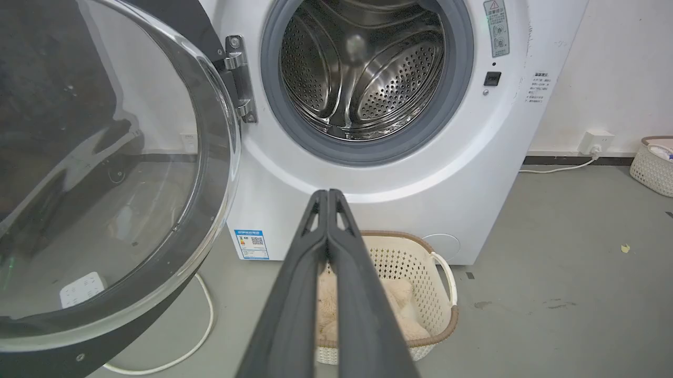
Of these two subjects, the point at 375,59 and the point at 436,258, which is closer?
the point at 436,258

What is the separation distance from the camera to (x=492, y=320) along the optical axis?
573 mm

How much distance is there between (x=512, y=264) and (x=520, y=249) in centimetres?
7.1

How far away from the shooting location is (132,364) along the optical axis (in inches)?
19.98

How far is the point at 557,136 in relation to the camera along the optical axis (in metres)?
1.011

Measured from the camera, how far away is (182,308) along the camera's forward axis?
0.605m

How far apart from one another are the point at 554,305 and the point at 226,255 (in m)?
0.853

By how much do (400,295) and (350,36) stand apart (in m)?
0.662

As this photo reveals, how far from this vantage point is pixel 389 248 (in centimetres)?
59.9

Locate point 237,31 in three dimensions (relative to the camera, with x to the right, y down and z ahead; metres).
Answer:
(-0.151, -0.234, 0.391)

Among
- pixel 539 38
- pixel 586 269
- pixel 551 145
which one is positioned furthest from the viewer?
pixel 551 145

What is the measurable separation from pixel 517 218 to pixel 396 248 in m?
0.519

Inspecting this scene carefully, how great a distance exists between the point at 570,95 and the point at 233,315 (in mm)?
1319

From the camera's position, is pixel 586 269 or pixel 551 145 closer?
pixel 586 269

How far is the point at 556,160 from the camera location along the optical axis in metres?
1.056

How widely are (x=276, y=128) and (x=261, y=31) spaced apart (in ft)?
0.523

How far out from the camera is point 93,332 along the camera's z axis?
0.200 m

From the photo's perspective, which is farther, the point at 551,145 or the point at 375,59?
the point at 551,145

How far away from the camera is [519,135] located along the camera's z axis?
0.441 meters

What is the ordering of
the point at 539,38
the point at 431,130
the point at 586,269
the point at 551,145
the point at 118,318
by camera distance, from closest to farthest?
the point at 118,318 → the point at 539,38 → the point at 431,130 → the point at 586,269 → the point at 551,145

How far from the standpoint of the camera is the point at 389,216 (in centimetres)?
56.6

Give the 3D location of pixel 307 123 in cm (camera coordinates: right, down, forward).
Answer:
(-5.2, -11.2, 48.7)

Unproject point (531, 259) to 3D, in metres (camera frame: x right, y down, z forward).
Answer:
(0.550, 0.216, 0.703)
